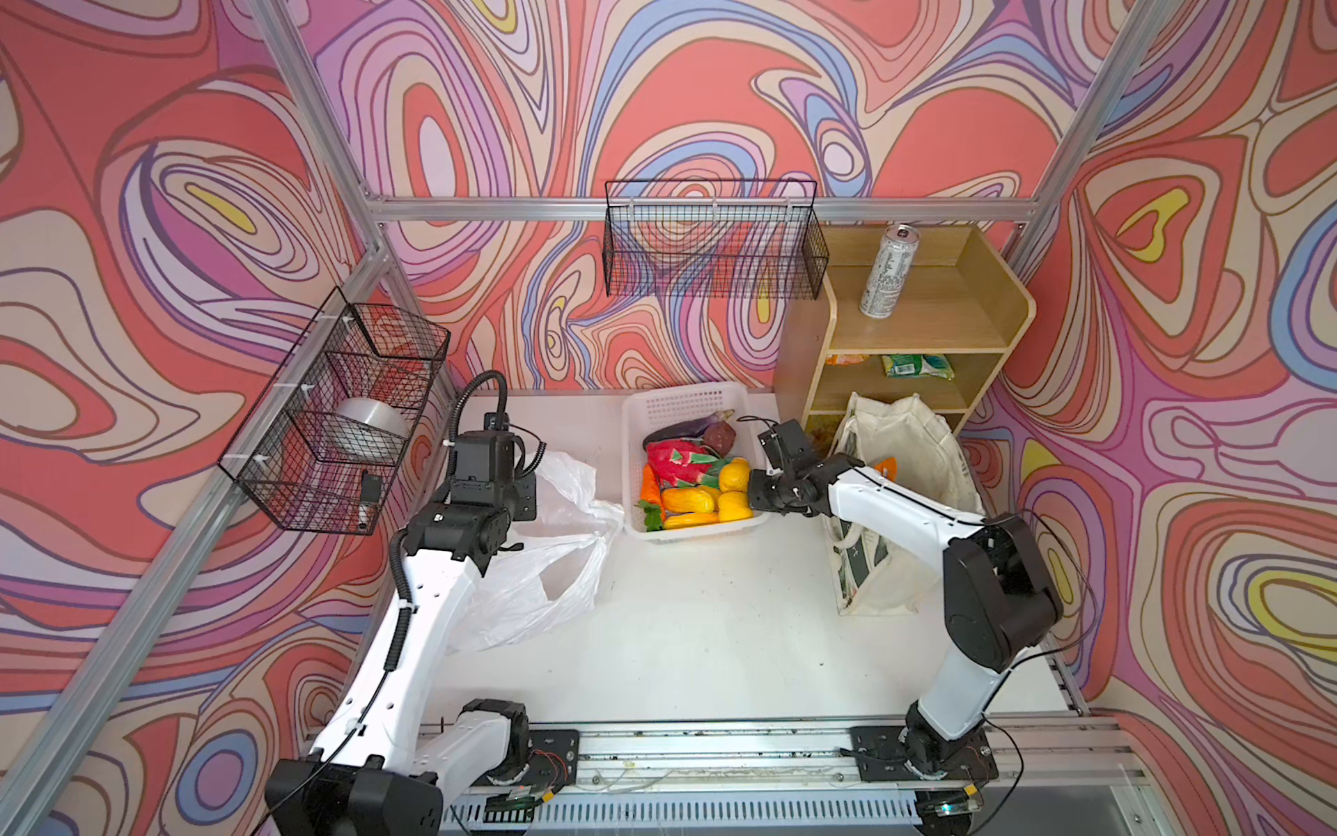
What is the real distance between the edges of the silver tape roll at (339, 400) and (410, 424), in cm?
10.2
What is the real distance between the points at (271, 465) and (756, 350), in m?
0.935
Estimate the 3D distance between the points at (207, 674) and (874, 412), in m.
0.998
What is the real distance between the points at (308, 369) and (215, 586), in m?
0.304
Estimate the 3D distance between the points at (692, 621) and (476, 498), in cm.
47.4
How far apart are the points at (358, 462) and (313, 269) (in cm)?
32.2
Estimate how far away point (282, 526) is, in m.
0.688
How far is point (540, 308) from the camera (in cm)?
111.3
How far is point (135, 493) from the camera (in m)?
0.532
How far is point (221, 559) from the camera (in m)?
0.648
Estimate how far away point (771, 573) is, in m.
0.943
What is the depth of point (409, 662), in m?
0.429
